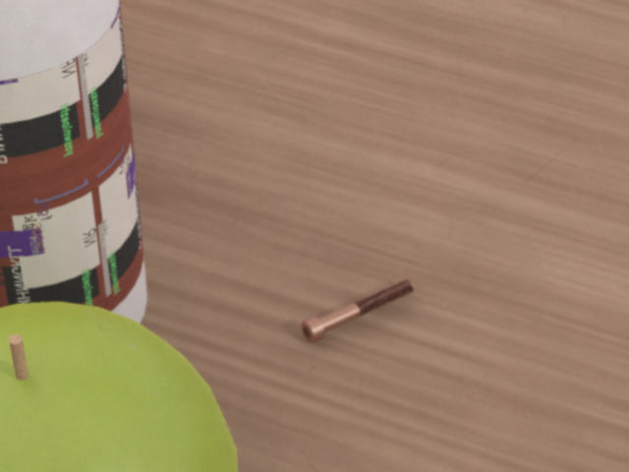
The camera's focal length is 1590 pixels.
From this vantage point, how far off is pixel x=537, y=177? Approximately 45.5 cm
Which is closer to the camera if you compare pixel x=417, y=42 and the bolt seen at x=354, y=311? The bolt seen at x=354, y=311
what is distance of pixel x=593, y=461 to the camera Approximately 38.1 cm
